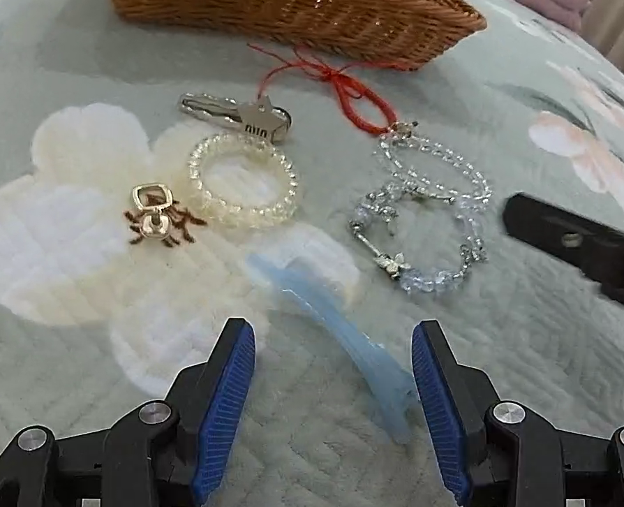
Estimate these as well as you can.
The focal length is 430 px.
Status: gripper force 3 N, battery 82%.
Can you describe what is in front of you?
Several small accessories are laid out on a pale green quilted fabric with a floral pattern, including beaded bracelets, hair clips and a red cord. Part of a wicker basket is visible at the top, and black gripper fingers with blue pads reach in from the bottom.
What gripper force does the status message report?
3 N
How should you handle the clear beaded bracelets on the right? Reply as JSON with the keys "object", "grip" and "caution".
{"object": "clear beaded bracelets", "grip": "pinch gently on the beads and lift slowly", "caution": "avoid pulling hard, as the strands could snag or break"}
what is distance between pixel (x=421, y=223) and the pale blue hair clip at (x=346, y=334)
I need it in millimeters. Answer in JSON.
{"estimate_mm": 74}
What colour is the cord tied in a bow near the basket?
The cord is red.
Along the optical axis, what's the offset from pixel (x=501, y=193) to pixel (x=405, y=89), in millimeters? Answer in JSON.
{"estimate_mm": 51}
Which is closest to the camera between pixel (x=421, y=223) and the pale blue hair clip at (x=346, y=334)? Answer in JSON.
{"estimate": "pale blue hair clip at (x=346, y=334)"}
